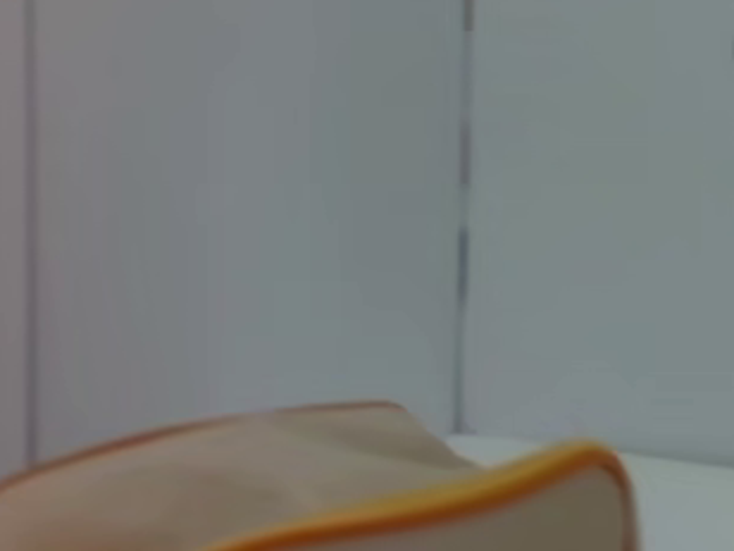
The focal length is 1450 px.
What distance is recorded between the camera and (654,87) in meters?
0.860

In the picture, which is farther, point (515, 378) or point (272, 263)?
point (515, 378)

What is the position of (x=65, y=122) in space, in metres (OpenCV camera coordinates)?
(-0.131, -0.067, 0.649)

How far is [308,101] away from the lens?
774mm

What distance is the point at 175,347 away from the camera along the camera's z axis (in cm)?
72.1

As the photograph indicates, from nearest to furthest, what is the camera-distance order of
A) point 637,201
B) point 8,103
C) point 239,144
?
point 8,103
point 239,144
point 637,201

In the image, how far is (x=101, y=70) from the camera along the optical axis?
26.05 inches

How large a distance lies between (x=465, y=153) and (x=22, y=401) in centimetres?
34.7

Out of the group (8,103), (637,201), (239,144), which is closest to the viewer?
(8,103)

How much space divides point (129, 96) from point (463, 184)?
27.8 cm

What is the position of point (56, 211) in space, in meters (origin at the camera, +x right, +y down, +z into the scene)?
(-0.135, -0.028, 0.650)

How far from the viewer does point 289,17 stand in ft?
2.479

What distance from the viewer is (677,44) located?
85.2cm

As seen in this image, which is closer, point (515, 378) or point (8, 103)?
point (8, 103)

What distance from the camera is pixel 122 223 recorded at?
26.87 inches

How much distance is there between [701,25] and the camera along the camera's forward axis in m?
0.846

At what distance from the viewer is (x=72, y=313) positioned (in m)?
0.665

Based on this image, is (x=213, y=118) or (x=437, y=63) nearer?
(x=213, y=118)

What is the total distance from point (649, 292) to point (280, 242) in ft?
0.813

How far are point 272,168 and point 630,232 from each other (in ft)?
0.804

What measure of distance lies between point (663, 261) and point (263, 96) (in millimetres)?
280

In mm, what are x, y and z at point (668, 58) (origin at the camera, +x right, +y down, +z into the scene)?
(180, -130, 855)

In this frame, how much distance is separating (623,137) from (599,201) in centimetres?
4.3
